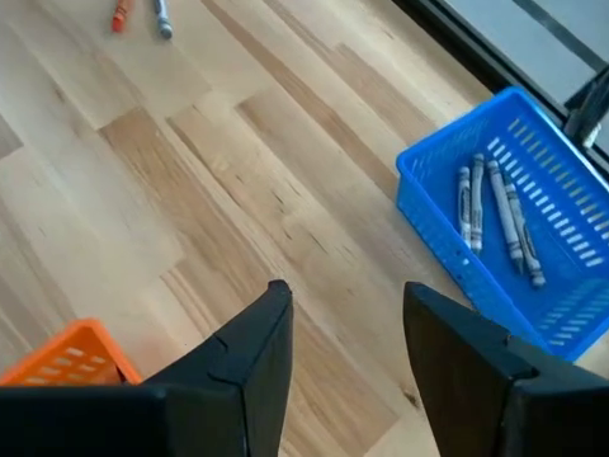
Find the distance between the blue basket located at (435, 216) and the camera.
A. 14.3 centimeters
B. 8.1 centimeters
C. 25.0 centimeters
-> C. 25.0 centimeters
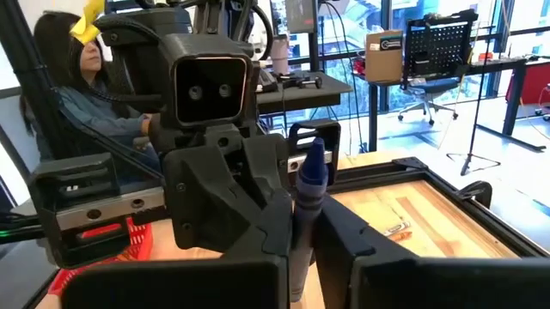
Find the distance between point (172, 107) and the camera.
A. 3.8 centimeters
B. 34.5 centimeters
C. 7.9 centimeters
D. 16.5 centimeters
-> D. 16.5 centimeters
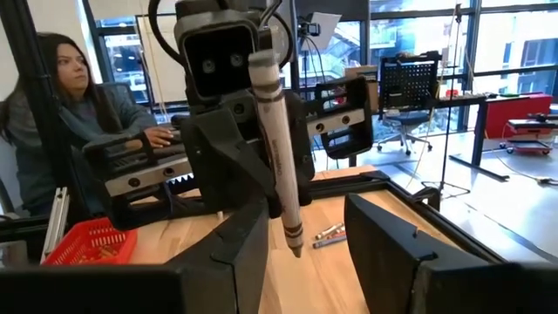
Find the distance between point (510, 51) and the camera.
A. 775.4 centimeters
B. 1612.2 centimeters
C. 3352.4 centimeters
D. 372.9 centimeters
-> D. 372.9 centimeters
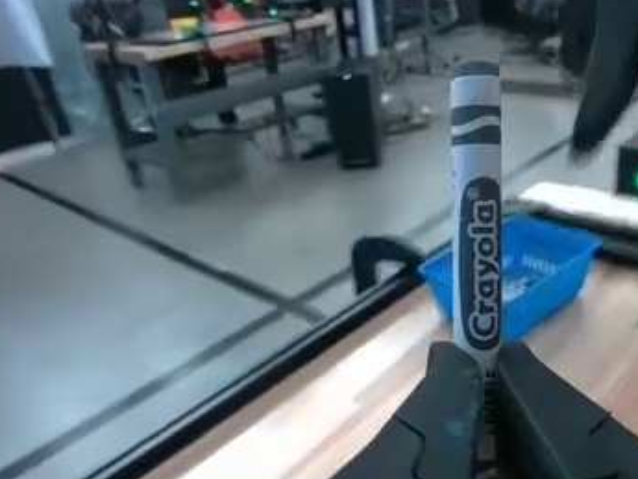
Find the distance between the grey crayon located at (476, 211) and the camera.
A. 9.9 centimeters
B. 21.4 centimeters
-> A. 9.9 centimeters
